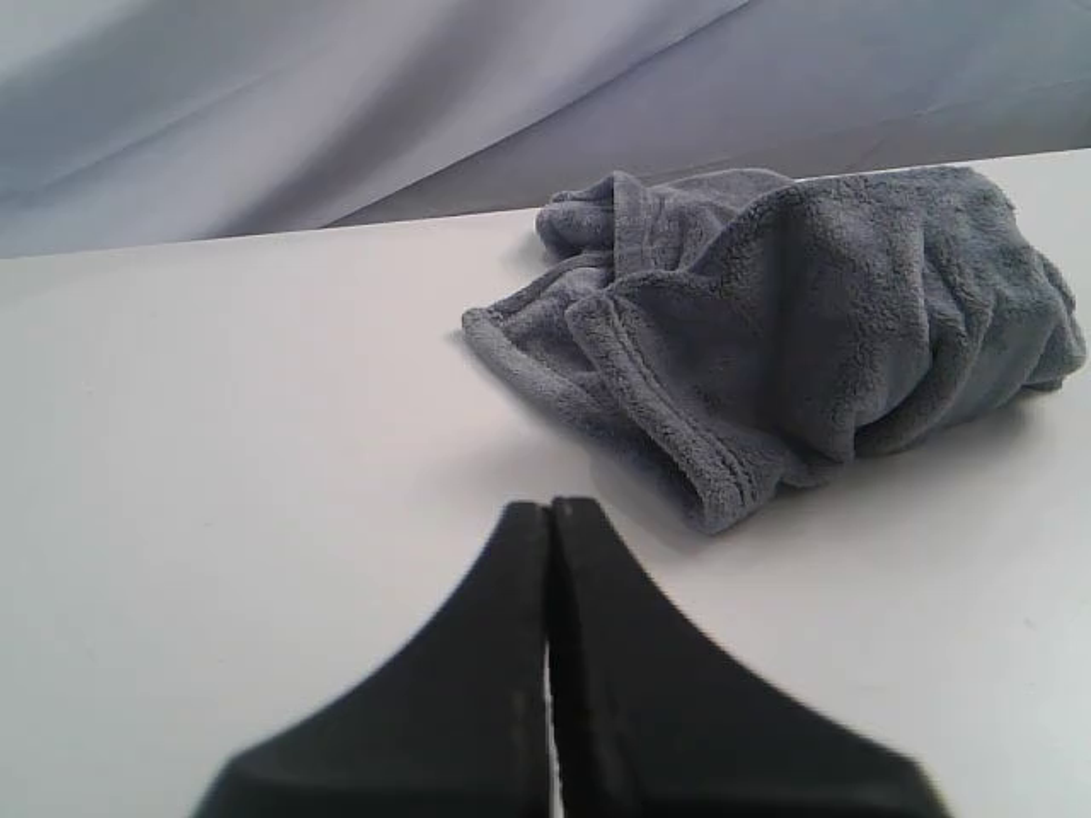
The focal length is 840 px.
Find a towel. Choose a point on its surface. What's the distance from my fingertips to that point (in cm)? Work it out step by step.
Where the fingertips would meet: at (554, 594), depth ≈ 12.0 cm
Towel: at (802, 324), depth ≈ 35.2 cm
Forward = object depth - fingertip depth = 35.2 - 12.0 = 23.2 cm
Right of the fingertips ≈ 10.7 cm
Down from the fingertips ≈ -5.1 cm
Distance = sqrt(forward^2 + right^2 + down^2) = sqrt(23.2^2 + 10.7^2 + (-5.1)^2) = 26.1 cm
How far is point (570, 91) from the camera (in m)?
1.050
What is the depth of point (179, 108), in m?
1.046
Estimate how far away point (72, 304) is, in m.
0.635
